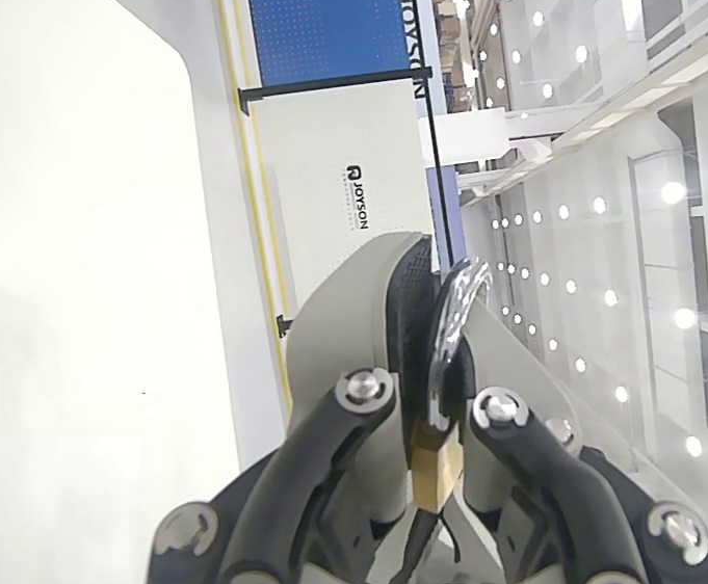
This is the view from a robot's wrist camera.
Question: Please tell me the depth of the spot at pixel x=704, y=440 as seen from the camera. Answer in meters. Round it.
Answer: It's roughly 6.36 meters from the lens.

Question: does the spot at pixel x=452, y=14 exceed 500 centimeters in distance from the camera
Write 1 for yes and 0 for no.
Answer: 1

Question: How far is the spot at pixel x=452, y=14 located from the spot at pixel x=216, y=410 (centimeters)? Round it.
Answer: 948 centimeters

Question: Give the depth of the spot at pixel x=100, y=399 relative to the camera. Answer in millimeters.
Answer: Approximately 385 millimeters.

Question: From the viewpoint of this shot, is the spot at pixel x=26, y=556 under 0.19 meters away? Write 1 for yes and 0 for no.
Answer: 0

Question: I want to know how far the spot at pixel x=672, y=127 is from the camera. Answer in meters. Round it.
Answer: About 6.03 meters.

